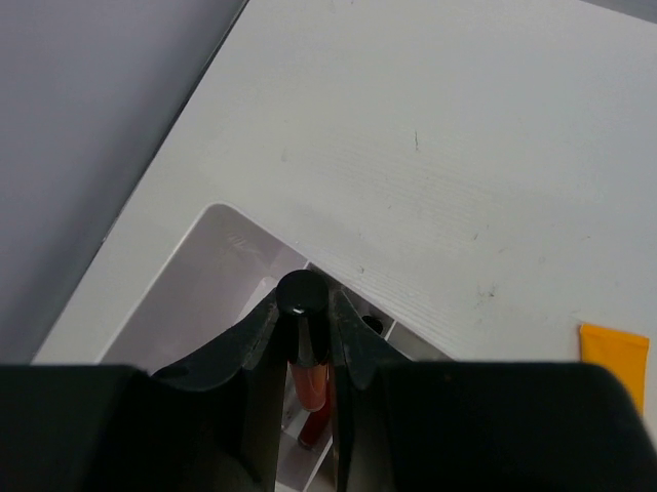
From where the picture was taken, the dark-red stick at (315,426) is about 248 millimeters away.
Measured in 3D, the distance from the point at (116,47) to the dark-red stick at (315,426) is 300 millimeters.
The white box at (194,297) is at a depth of 198 millimeters.
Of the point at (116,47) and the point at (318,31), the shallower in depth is the point at (116,47).
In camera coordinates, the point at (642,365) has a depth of 264 millimeters.
